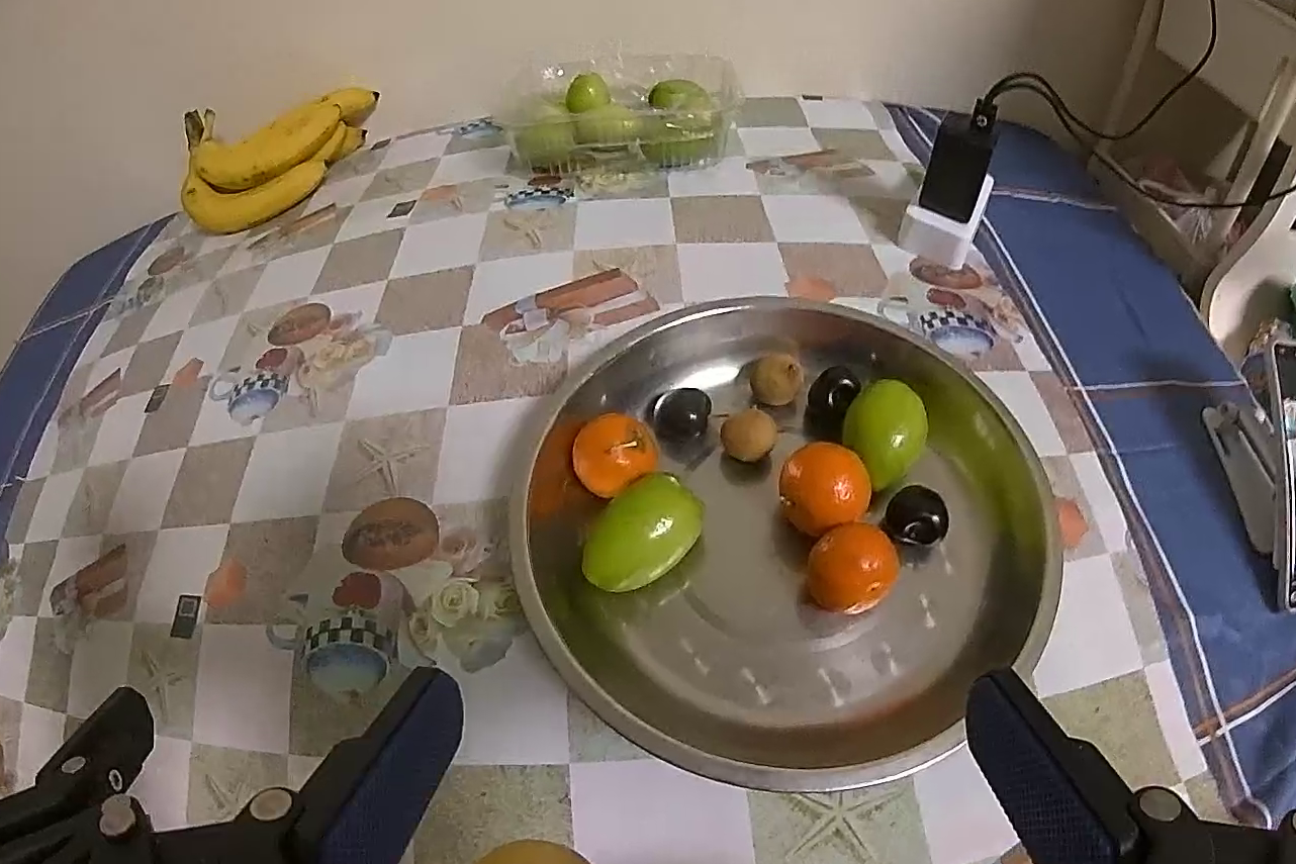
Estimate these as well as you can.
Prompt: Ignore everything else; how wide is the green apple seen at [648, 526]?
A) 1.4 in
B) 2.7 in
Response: A

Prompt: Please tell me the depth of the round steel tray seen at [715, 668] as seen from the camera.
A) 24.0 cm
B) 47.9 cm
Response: A

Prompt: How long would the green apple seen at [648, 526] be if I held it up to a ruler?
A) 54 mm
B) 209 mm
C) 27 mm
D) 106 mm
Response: A

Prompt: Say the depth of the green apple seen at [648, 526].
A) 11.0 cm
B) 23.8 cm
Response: B

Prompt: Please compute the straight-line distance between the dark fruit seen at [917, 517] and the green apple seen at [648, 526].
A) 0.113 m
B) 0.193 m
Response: A

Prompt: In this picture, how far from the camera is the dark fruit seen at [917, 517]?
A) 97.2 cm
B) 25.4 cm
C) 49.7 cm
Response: B

